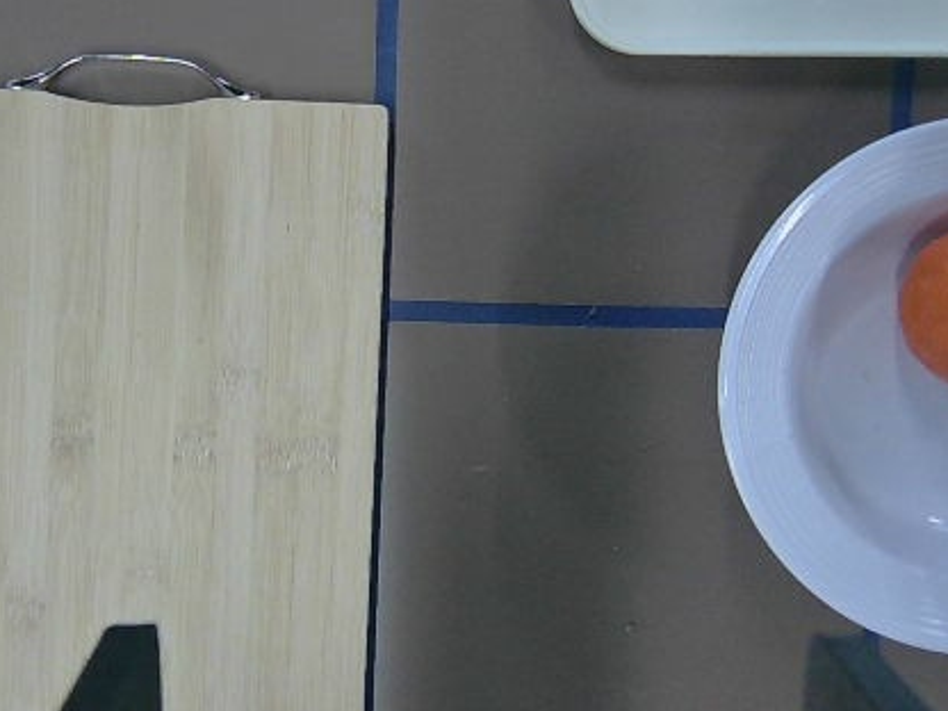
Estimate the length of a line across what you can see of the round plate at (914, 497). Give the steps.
True size ≈ 23.2 cm
Opposite edges: (901, 133), (901, 641)
Apparent size = 641 - 133 = 508 px
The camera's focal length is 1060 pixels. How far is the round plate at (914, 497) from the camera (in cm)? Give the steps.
Distance from the camera = focal length × true size / apparent size = 1060 × 23.2 / 508 = 48.4 cm
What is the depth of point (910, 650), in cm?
50.8
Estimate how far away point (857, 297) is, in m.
0.474
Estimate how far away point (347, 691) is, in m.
0.501
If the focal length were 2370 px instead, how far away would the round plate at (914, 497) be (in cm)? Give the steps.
Distance from the camera = focal length × true size / apparent size = 2370 × 23.2 / 508 = 108.2 cm
